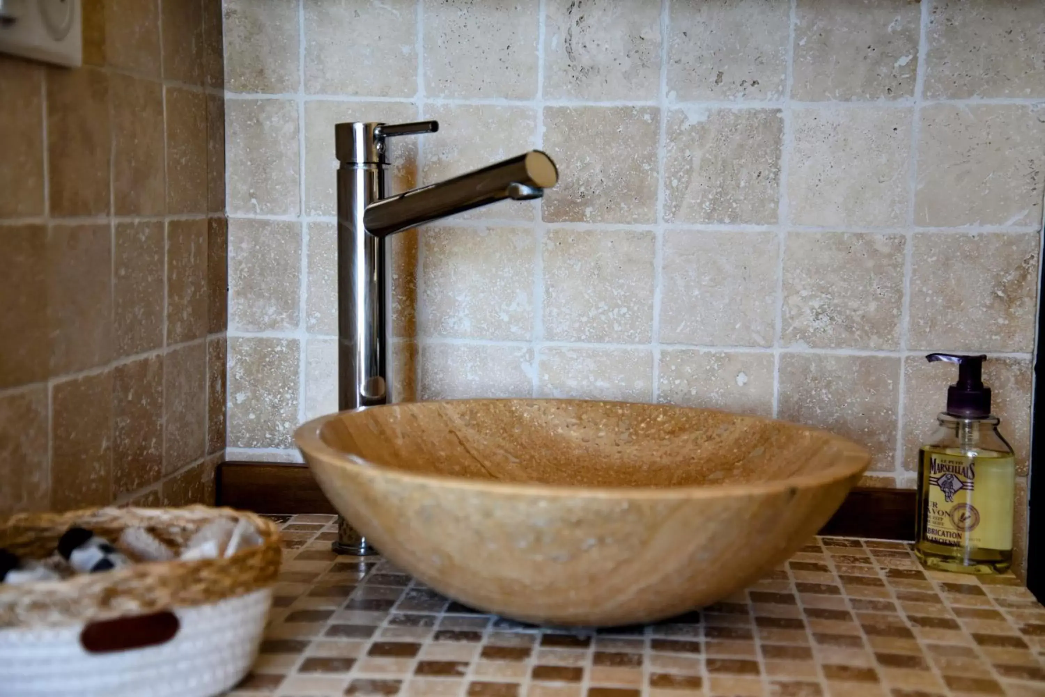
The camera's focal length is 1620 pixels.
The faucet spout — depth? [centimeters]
122
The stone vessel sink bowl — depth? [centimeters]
102
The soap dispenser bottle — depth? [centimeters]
130
